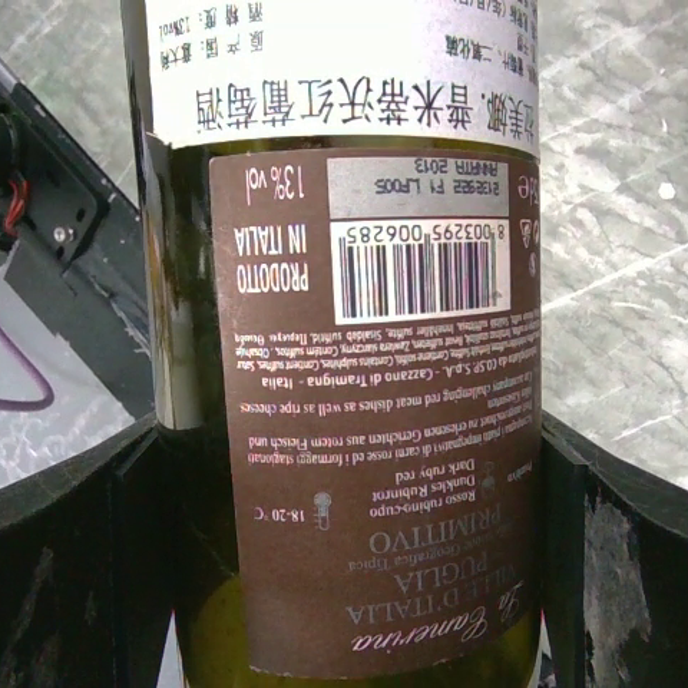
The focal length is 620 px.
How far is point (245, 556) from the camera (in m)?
0.093
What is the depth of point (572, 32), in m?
0.296
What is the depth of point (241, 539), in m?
0.092
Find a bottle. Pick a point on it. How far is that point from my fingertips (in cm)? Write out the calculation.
Where the fingertips would meet: pixel (364, 419), depth ~ 14.9 cm
Bottle: pixel (337, 115), depth ~ 8.3 cm
Forward = object depth - fingertip depth = 8.3 - 14.9 = -6.6 cm
Right of the fingertips ~ -0.1 cm
Down from the fingertips ~ -4.9 cm
Straight-line distance = sqrt(forward**2 + right**2 + down**2) = sqrt((-6.6)**2 + (-0.1)**2 + (-4.9)**2) = 8.2 cm
